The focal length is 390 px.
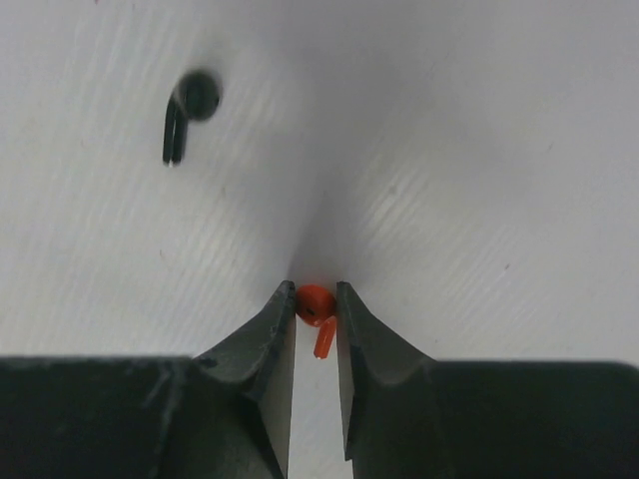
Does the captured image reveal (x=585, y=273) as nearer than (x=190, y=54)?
No

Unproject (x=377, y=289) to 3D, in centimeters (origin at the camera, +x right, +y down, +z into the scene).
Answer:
(2.3, 1.9, 15.4)

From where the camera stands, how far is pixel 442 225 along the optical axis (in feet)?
0.48

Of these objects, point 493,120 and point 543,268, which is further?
point 543,268

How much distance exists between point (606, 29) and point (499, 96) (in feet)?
0.12

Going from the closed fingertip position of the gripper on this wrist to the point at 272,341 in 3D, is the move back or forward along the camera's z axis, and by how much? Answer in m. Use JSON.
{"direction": "back", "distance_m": 0.063}

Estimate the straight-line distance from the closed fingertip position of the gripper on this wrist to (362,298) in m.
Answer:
0.02

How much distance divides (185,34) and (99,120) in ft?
0.13

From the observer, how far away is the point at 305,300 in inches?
5.88

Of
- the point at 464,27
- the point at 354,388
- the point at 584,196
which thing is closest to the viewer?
the point at 354,388

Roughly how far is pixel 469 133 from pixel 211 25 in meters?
0.09

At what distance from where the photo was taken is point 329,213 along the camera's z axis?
14.2cm

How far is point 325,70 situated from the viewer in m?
0.12

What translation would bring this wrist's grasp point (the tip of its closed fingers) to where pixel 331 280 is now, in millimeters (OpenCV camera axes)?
(6, -3, 3)

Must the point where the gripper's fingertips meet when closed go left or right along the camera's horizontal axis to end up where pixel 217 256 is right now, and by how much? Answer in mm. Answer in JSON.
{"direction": "left", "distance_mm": 38}

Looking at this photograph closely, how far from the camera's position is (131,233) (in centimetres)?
14.2

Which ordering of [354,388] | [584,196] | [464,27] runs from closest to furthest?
[354,388]
[464,27]
[584,196]

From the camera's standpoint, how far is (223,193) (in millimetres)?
138

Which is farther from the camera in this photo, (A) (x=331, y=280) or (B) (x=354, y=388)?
(A) (x=331, y=280)

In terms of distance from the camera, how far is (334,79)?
0.12 metres

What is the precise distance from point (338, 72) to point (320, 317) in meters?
0.09

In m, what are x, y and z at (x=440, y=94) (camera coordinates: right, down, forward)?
(0.040, -0.049, 0.128)

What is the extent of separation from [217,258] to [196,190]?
0.089 ft

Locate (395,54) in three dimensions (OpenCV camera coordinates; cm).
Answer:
(2.4, -6.0, 12.3)

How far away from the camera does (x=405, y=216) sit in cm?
14.3

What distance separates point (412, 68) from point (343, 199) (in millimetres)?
48

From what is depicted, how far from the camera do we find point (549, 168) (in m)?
0.14
